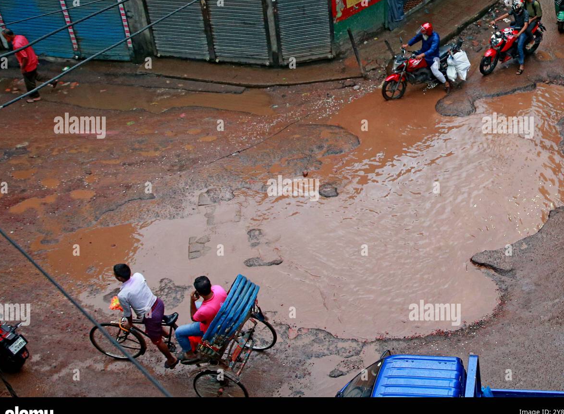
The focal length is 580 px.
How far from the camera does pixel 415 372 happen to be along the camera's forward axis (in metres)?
5.58

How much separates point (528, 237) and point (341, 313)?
3072mm

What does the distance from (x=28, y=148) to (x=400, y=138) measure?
7118mm

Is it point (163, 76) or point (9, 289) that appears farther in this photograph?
point (163, 76)

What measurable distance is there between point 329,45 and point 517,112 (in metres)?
4.50

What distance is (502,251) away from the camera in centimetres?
830

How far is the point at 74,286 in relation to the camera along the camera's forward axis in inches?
337

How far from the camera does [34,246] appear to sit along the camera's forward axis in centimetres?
919

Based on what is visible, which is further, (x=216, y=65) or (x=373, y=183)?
(x=216, y=65)

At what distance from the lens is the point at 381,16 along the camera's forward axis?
13.9 m

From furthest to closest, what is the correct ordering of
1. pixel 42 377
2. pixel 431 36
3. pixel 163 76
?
pixel 163 76, pixel 431 36, pixel 42 377

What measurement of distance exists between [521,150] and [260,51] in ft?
20.3

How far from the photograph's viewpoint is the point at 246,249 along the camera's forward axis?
884 centimetres

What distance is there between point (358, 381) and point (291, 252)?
3.05m

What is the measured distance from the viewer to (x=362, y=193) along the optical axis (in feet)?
31.6

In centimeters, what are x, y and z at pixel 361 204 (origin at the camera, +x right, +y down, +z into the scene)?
(130, -5, 941)

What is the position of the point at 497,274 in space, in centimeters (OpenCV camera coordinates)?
(302, 95, 804)

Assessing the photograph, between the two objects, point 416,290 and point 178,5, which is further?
point 178,5

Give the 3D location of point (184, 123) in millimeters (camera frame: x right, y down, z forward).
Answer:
(-1962, -1686, 11754)

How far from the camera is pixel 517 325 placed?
737cm

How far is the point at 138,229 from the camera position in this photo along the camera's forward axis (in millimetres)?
9411

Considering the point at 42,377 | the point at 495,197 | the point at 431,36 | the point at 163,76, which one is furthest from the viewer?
the point at 163,76
